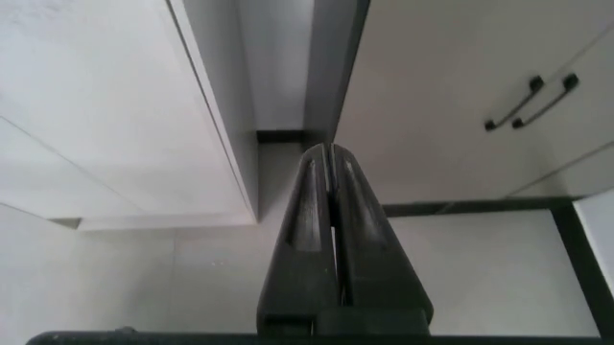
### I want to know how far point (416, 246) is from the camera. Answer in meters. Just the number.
1.022

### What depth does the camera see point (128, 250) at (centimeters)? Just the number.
94.3

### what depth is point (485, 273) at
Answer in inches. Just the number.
39.8

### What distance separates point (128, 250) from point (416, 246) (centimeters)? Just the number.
90.9

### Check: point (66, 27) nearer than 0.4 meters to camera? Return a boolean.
True

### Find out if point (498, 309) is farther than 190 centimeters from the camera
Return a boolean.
False

